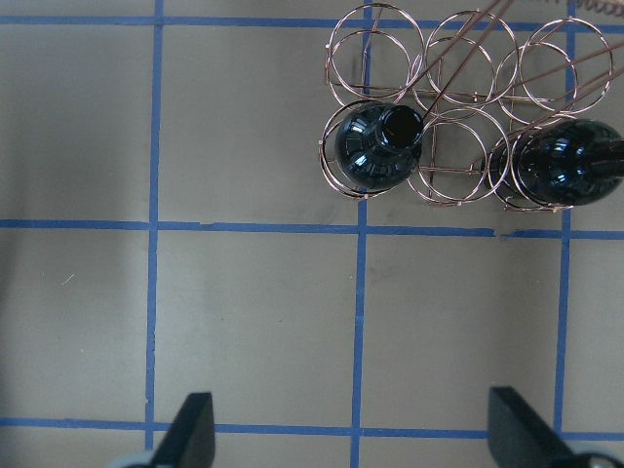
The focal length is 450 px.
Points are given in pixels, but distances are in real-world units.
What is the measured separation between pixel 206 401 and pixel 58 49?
0.539 meters

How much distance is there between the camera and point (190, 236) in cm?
52.9

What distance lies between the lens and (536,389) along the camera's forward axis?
0.530 m

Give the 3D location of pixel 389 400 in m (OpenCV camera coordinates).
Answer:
(0.085, 0.200, 0.532)

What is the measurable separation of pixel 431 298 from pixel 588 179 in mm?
231

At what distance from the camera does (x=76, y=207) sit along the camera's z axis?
52.9 cm

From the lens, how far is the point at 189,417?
0.126 metres

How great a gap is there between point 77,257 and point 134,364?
0.466 feet

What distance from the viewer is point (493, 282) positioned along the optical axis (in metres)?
0.528

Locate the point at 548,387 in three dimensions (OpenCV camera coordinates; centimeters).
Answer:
(27.2, 18.5, 53.0)

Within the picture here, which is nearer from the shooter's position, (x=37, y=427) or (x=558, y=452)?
(x=558, y=452)

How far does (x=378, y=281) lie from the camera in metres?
0.529

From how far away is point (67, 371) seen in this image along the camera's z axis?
20.99 inches

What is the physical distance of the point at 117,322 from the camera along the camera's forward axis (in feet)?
1.744

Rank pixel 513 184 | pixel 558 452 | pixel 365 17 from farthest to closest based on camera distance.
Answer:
pixel 365 17 → pixel 513 184 → pixel 558 452

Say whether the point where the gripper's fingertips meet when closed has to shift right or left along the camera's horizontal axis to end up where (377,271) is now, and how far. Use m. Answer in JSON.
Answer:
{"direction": "right", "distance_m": 0.060}

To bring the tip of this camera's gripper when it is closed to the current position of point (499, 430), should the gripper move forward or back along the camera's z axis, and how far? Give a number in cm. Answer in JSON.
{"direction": "back", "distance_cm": 2.3}

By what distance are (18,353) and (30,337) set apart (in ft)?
0.081

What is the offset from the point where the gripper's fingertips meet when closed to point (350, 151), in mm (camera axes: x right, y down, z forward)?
(15, -122, 193)

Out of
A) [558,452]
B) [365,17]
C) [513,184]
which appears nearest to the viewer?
[558,452]

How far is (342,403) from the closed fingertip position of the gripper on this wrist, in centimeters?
39.9

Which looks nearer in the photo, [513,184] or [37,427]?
[513,184]

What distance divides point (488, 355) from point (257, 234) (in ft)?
1.006

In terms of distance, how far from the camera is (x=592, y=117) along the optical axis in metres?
0.523

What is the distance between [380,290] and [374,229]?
0.234 feet

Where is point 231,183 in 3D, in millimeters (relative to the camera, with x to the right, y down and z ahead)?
(-101, -56, 527)

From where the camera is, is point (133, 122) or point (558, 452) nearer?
point (558, 452)
